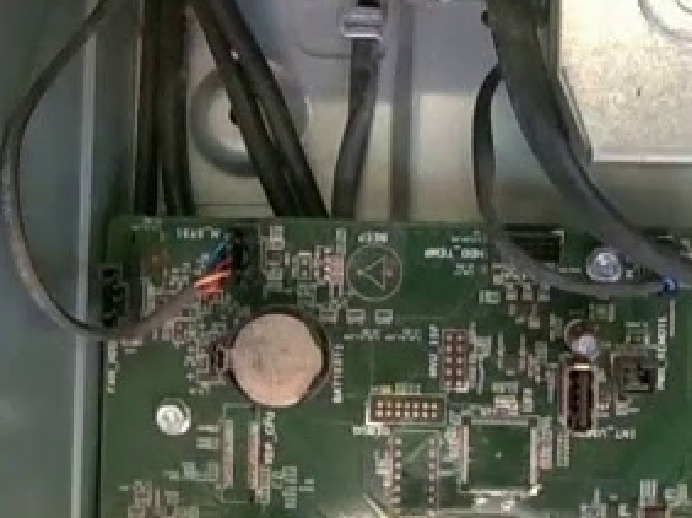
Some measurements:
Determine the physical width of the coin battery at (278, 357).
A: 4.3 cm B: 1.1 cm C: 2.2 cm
C: 2.2 cm
